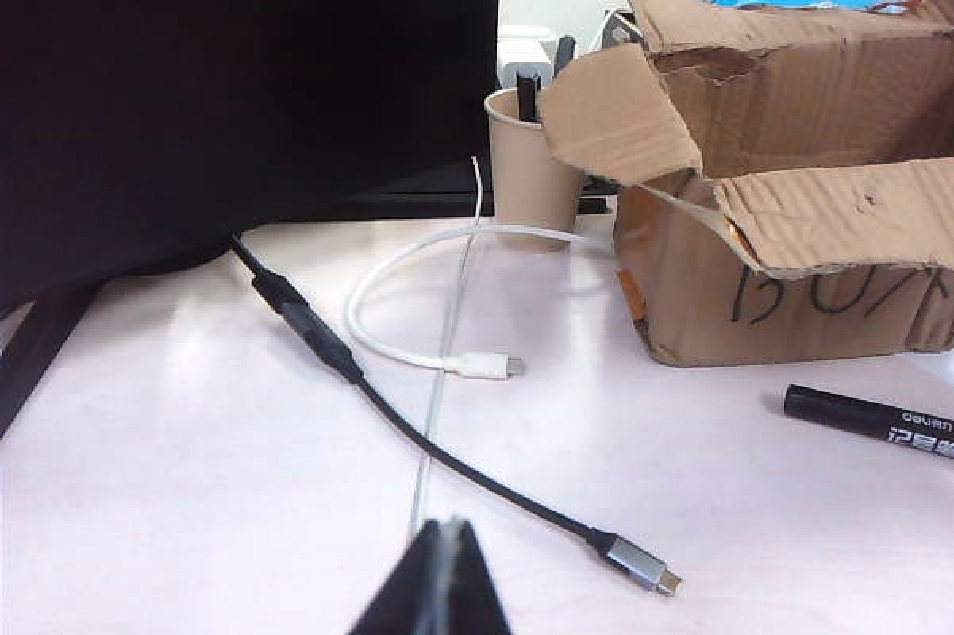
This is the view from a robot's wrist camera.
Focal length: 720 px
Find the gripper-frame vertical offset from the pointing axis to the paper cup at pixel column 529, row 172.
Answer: down: 9.2 cm
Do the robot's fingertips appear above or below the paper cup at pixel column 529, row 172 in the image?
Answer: below
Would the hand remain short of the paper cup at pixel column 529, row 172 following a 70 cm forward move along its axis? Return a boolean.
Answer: false
